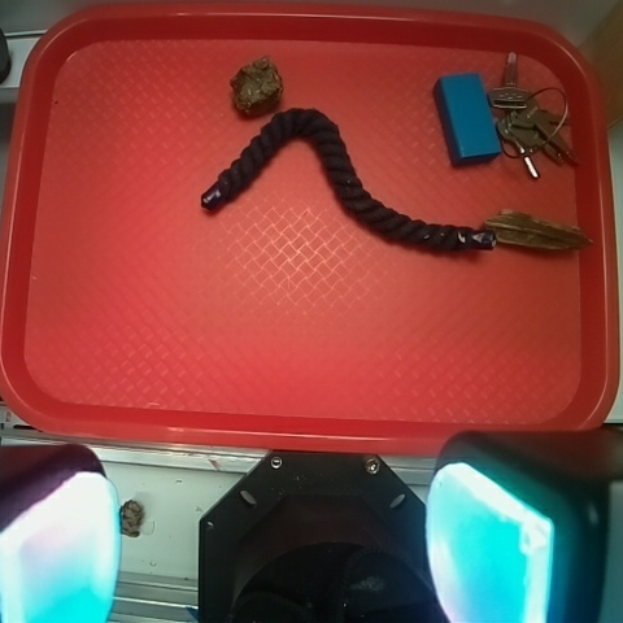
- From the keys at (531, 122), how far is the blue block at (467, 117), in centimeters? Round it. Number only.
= 5
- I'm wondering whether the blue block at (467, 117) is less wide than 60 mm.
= Yep
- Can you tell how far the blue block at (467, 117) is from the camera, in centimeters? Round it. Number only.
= 28
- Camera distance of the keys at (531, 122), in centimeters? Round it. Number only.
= 28
